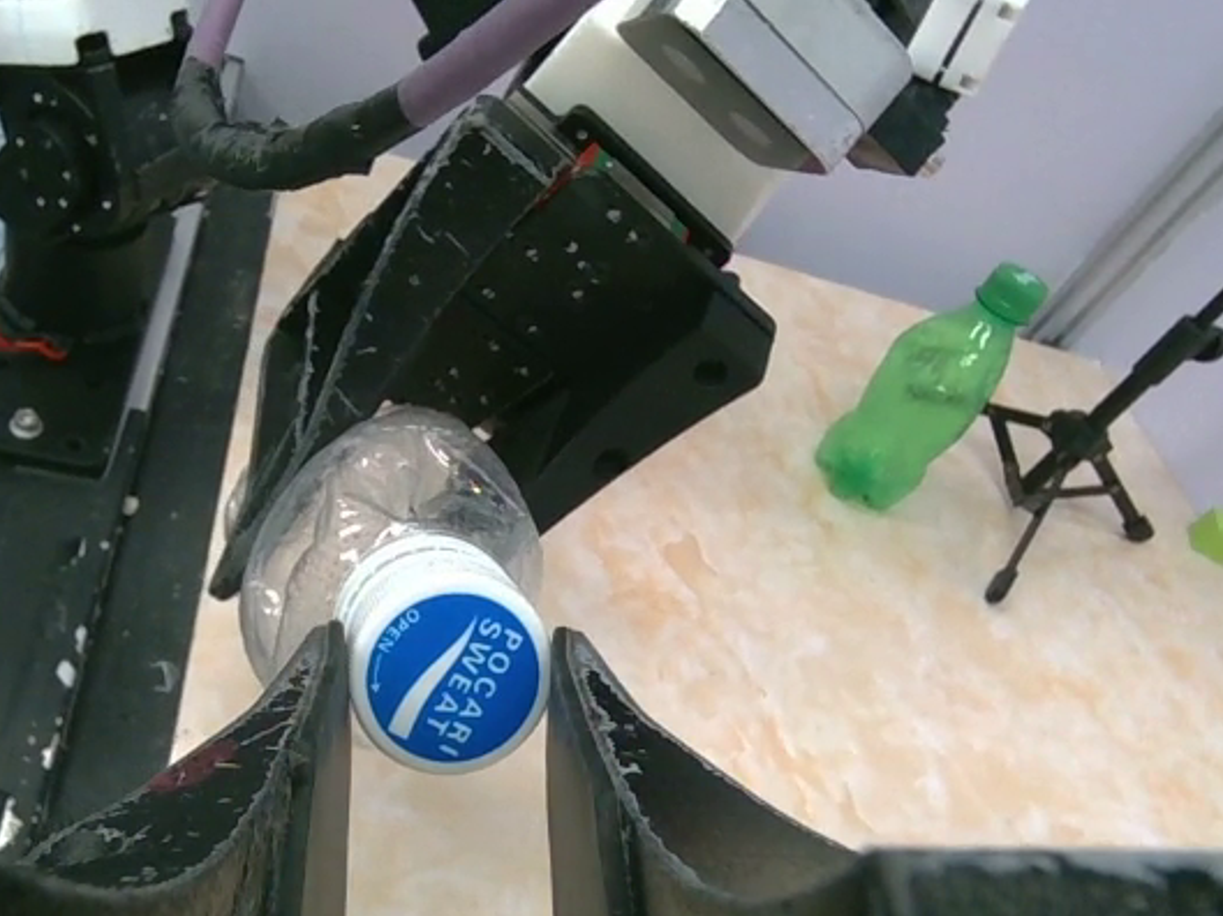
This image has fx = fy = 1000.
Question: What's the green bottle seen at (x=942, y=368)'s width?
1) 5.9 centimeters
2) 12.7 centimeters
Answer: 1

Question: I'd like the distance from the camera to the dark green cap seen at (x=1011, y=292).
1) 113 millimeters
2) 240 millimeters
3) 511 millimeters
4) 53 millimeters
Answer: 3

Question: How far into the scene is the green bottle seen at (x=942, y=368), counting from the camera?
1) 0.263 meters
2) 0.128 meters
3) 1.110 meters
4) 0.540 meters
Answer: 4

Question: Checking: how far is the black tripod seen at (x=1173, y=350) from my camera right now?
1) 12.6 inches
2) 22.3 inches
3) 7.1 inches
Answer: 2

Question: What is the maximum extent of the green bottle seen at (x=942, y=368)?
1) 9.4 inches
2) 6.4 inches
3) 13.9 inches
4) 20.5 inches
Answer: 2

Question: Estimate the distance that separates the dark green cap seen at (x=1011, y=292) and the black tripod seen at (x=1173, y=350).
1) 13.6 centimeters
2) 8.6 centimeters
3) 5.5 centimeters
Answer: 1

